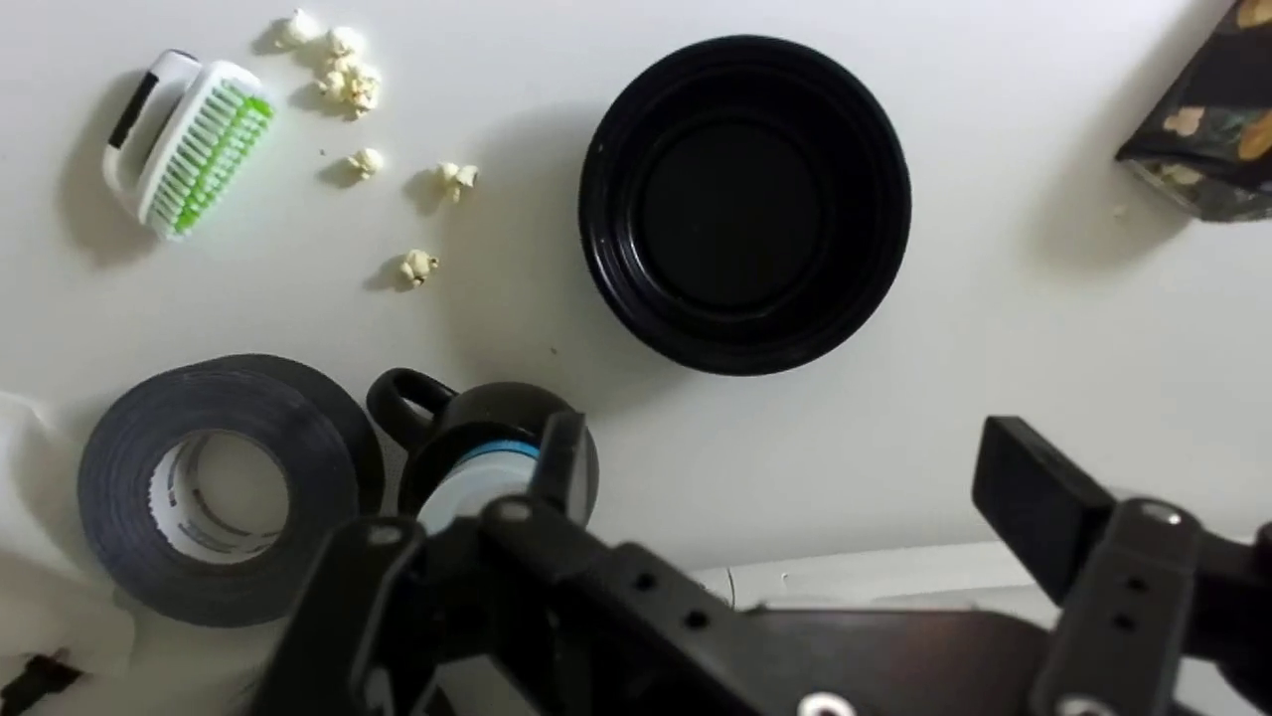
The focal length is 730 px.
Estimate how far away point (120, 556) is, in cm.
41.0
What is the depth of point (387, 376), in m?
0.385
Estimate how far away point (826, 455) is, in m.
0.473
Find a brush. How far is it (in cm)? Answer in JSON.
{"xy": [205, 144], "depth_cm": 39.7}
